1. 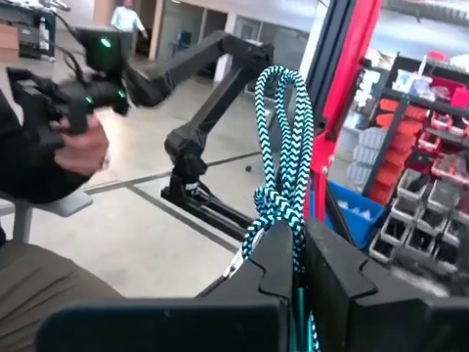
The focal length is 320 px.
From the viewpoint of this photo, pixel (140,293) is 1.64 m away.
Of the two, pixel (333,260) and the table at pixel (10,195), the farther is the table at pixel (10,195).
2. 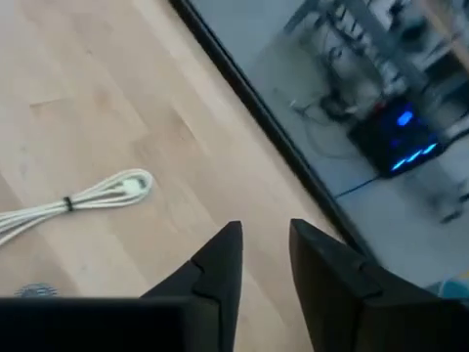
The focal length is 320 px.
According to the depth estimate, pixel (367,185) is 2.28 m from the camera.
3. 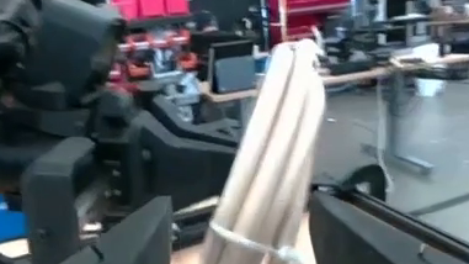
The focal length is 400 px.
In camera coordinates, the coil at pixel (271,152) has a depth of 0.11 m.
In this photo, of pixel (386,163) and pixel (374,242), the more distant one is pixel (386,163).
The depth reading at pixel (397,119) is 2.89 m.
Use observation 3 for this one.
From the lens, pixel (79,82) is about 0.20 m away.
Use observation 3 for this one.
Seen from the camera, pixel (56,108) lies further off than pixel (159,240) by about 0.12 m.
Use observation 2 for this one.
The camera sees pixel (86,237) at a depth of 0.25 m.
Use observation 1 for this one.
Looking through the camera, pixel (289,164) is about 0.12 m away.
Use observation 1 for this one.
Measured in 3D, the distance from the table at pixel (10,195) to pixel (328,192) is 0.61 m.
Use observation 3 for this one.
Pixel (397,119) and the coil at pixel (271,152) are 3.00 m apart.
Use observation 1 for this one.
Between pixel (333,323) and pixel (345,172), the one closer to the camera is pixel (333,323).
